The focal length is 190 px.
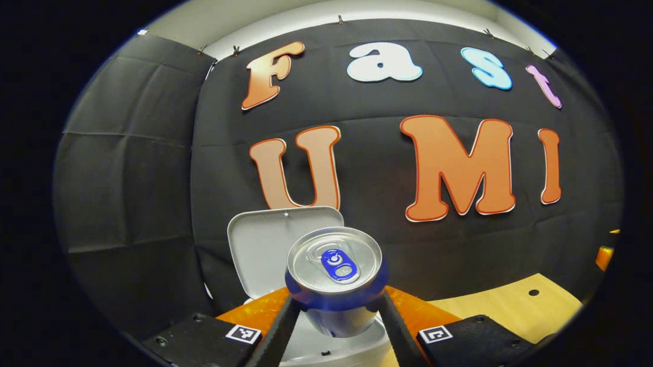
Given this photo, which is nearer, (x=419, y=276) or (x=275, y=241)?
(x=275, y=241)

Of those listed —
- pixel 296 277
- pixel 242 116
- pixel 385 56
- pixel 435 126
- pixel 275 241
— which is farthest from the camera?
pixel 242 116

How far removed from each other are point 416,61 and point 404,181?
50.1 cm

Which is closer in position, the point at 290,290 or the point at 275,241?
the point at 290,290

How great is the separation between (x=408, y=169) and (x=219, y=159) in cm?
70.9

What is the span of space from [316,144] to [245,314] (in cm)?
54.4

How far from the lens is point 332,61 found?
2.007 ft

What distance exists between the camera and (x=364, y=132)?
0.54 meters

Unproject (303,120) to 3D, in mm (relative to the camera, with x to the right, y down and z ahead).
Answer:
(-79, -243, 619)

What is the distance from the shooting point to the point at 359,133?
1.787 ft

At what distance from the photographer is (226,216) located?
2.200ft

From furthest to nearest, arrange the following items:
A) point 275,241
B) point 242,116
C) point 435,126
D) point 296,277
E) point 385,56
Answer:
point 242,116
point 385,56
point 435,126
point 275,241
point 296,277

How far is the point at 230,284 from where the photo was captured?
0.63m

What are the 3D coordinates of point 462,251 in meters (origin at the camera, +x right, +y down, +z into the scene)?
(0.418, 0.233, 0.444)

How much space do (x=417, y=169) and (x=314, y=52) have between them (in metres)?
0.69

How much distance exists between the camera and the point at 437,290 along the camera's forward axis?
0.46 meters

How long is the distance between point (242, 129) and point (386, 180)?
0.60 metres

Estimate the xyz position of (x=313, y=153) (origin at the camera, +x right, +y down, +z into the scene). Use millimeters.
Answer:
(-39, -104, 578)

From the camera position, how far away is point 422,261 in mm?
480

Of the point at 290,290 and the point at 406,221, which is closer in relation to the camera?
the point at 290,290

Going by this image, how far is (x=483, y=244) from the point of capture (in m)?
0.42

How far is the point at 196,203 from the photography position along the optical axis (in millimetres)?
692

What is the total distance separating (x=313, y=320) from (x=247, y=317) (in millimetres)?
52
